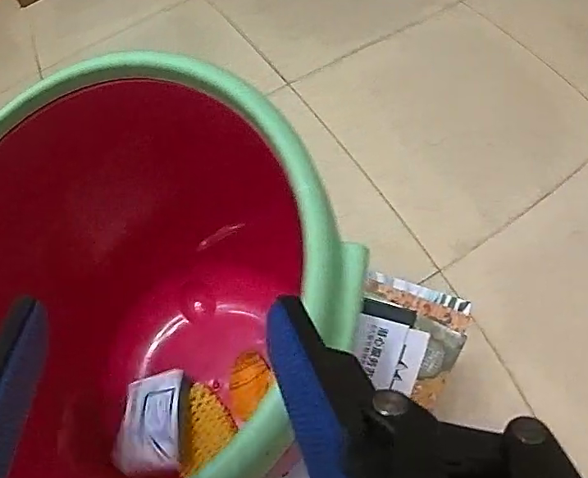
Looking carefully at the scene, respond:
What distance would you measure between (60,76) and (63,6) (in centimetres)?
141.7

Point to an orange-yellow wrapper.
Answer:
[219,409]

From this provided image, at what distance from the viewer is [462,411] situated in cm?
62.9

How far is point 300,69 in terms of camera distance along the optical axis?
3.353 feet

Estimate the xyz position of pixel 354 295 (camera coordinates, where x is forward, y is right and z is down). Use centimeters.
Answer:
(19.0, 2.3, 2.1)

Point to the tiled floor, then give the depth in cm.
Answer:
(481, 102), 90.4 cm

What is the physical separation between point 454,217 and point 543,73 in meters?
0.419

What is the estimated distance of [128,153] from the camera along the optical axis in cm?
29.5

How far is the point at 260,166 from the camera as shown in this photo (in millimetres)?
257

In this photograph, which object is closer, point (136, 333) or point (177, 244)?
point (177, 244)

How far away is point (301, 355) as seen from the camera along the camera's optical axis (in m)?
0.102

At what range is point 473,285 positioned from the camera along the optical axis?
0.721m

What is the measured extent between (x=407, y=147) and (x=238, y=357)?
0.583 m

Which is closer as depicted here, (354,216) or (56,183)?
(56,183)

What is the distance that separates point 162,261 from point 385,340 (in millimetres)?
195

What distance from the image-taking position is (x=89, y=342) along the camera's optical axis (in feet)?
1.276

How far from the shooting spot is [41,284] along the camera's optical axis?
0.331 m

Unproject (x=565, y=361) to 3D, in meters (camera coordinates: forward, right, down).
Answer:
(0.636, 0.400, 0.181)

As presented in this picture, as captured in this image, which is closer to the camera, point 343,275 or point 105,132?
point 343,275

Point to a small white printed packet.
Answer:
(153,421)
